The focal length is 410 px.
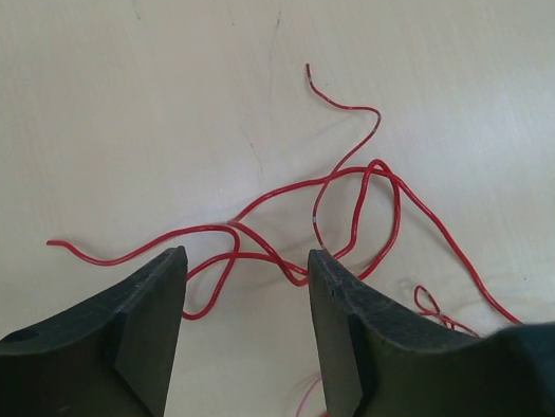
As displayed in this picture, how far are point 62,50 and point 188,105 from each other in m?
0.077

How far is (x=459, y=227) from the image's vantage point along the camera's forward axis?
0.694 feet

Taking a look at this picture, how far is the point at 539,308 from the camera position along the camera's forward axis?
0.210m

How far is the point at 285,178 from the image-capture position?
0.215m

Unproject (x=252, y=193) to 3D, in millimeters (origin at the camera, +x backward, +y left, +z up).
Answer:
(-216, 13, 8)

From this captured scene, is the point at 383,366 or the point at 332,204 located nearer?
the point at 383,366

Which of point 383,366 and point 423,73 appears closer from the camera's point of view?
point 383,366

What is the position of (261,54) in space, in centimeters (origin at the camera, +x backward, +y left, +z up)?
(-21.6, 0.8, 8.0)

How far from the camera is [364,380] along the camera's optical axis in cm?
6.8

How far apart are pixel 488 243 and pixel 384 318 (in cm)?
15.2

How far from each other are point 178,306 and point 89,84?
15.0 cm

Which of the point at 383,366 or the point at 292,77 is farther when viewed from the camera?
the point at 292,77

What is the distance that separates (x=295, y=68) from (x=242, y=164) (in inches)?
2.24

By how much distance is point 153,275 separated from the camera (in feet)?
0.367

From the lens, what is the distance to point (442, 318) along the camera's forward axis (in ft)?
0.692

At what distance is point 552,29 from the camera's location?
0.688ft

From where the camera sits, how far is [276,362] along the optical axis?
0.215 metres

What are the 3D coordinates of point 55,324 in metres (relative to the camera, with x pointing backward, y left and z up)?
(-0.080, 0.044, -0.023)

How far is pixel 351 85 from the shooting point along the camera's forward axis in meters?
0.214

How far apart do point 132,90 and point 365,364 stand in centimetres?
19.8

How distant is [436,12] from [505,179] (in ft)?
0.301
